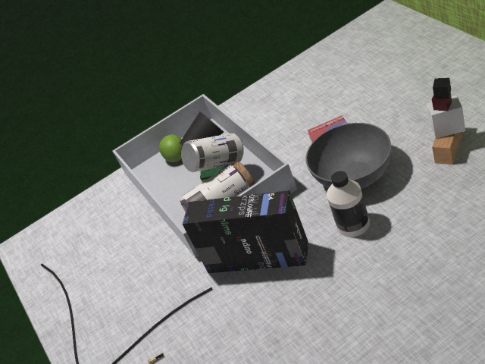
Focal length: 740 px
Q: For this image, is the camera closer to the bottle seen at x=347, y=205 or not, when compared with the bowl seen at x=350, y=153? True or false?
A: True.
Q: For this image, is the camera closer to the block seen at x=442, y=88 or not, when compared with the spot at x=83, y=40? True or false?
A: True.
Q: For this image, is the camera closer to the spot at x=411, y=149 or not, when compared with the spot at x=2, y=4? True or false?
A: True.
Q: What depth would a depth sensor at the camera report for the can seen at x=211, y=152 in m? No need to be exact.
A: 1.5
